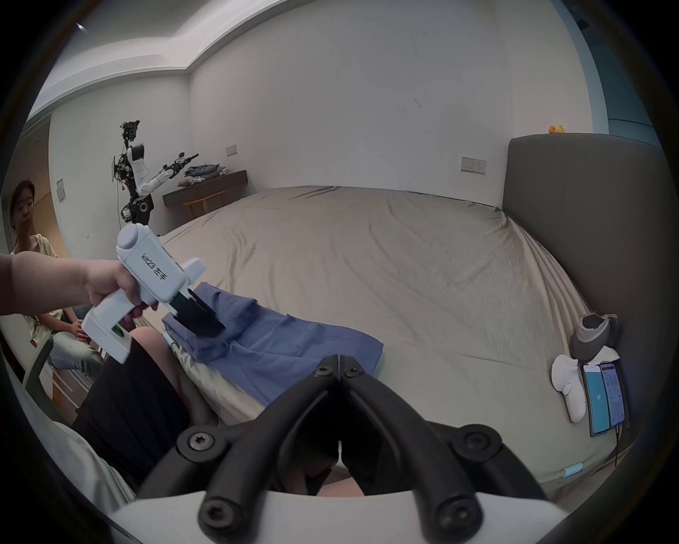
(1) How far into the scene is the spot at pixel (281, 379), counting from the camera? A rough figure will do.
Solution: I'd estimate 23 centimetres.
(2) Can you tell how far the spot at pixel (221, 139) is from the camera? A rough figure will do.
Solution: Looks like 159 centimetres.
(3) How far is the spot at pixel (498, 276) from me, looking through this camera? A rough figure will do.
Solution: The depth is 42 centimetres.
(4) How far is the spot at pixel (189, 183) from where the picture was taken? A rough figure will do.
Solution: The camera is 143 centimetres from the spot at pixel (189, 183).
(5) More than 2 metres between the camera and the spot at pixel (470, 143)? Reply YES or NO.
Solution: NO
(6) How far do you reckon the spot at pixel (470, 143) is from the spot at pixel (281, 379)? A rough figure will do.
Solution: Estimated: 152 centimetres.
